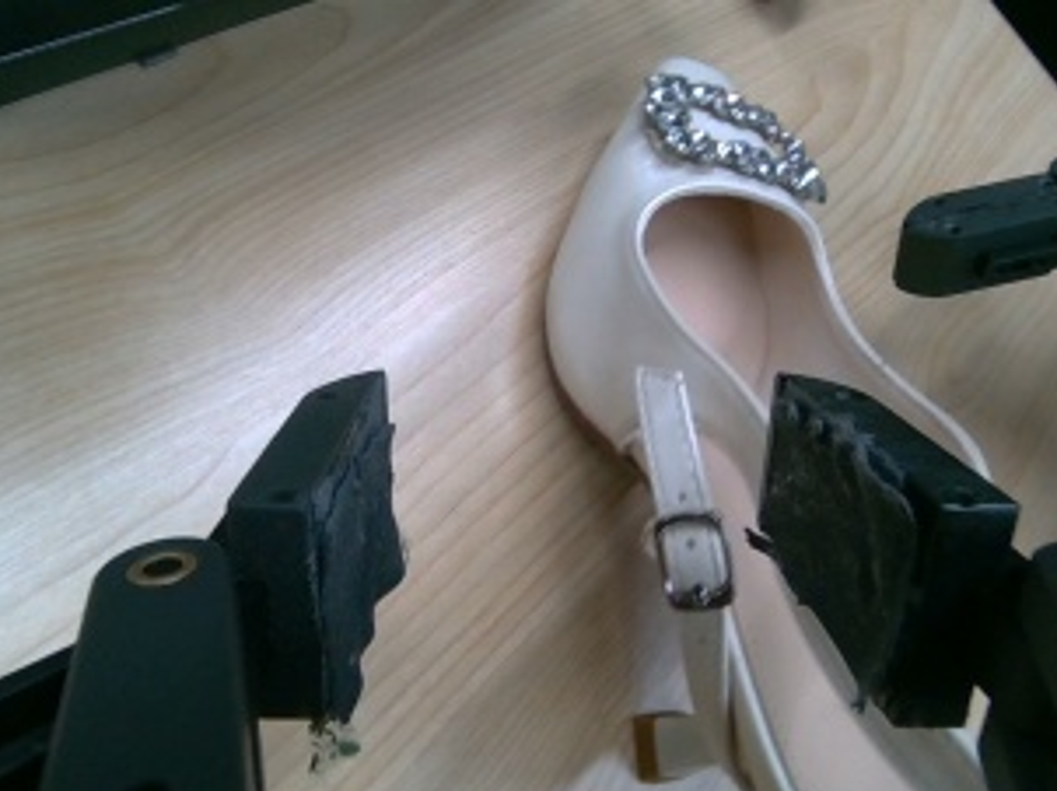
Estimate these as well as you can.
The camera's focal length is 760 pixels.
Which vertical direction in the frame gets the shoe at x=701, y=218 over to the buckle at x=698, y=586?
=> down
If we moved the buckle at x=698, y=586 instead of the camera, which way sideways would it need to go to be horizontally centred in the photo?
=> left
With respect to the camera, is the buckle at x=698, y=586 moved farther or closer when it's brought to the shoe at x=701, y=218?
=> farther
